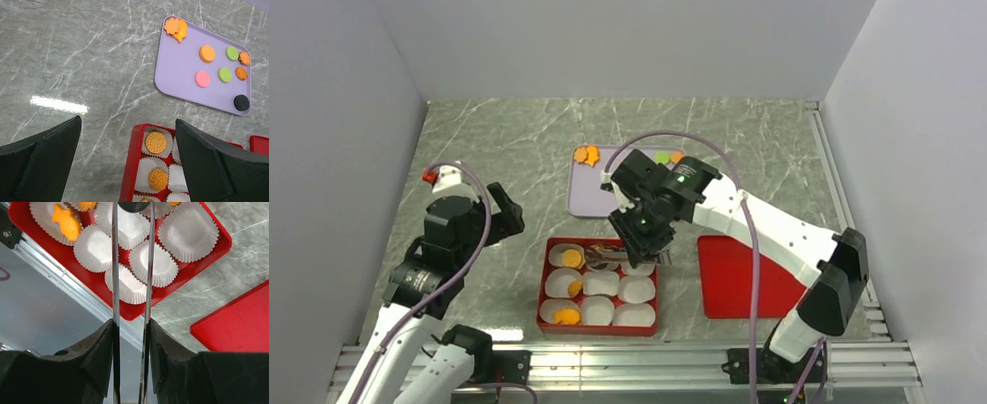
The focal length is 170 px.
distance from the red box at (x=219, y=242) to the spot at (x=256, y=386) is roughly 233 mm
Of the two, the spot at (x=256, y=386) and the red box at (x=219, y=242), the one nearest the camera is the spot at (x=256, y=386).
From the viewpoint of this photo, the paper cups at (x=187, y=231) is 245 mm away.
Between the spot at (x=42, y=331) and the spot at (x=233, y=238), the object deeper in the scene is the spot at (x=42, y=331).
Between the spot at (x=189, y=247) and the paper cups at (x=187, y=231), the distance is 24 mm.
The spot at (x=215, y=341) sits 350 mm from the camera.
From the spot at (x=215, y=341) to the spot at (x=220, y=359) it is 359 mm.
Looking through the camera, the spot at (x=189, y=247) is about 257 mm away.
